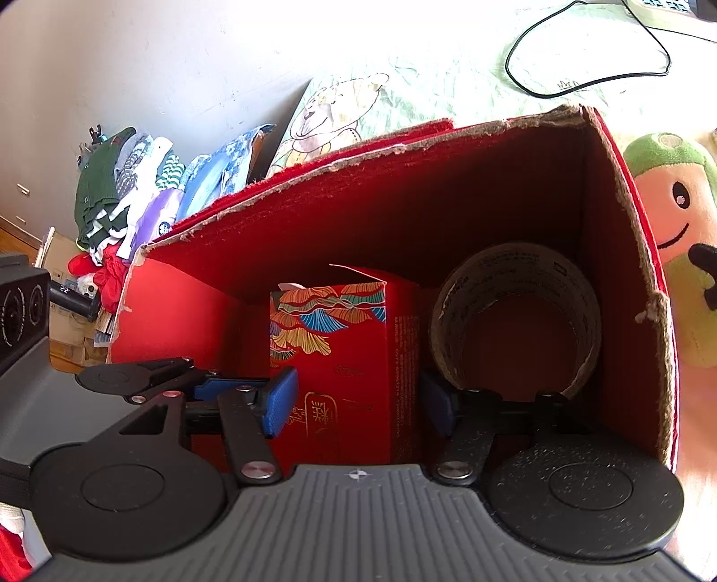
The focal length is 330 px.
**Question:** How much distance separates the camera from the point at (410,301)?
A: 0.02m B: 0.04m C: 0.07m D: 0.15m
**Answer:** D: 0.15m

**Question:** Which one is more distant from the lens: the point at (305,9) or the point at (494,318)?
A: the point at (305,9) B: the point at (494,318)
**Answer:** A: the point at (305,9)

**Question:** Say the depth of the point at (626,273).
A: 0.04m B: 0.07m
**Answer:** B: 0.07m

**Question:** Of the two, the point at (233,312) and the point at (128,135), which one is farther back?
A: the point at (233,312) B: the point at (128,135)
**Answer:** B: the point at (128,135)

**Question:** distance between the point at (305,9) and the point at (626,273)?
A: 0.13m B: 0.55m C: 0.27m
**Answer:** B: 0.55m

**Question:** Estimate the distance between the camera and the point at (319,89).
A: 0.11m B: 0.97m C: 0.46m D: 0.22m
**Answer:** C: 0.46m

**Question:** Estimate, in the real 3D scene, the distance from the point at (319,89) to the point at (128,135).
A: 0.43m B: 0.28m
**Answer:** A: 0.43m

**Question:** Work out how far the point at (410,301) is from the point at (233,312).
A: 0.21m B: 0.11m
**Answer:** A: 0.21m

